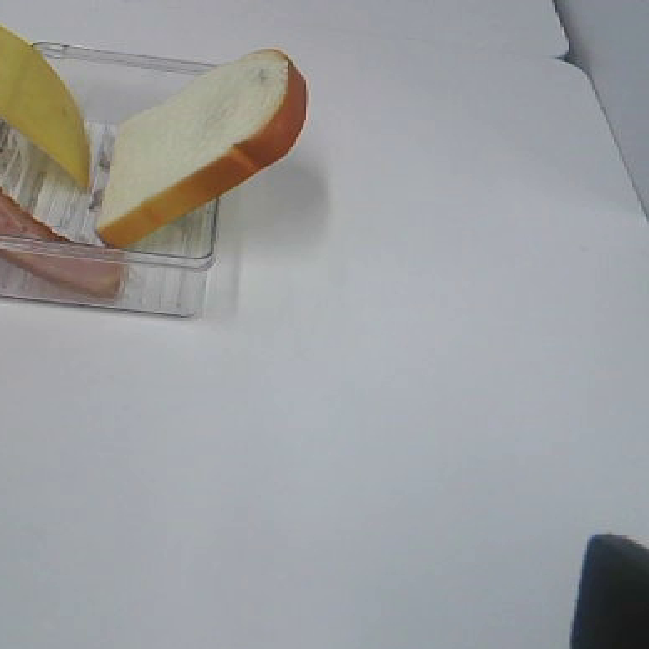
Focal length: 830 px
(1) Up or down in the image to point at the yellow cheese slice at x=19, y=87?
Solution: As shown by the wrist cam, the gripper reaches the yellow cheese slice at x=19, y=87 in aim by moving up.
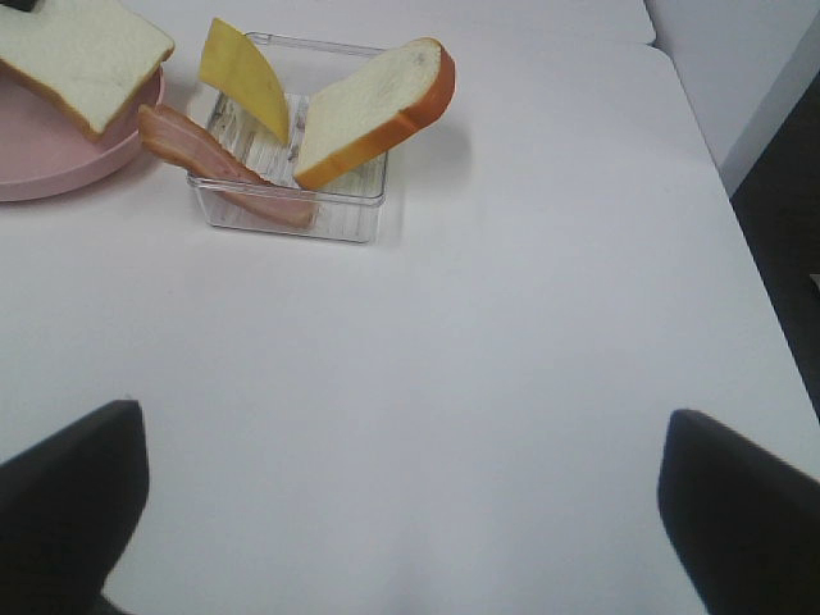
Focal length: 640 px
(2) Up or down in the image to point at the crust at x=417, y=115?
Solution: As shown by the wrist cam, the gripper reaches the crust at x=417, y=115 in aim by moving up.
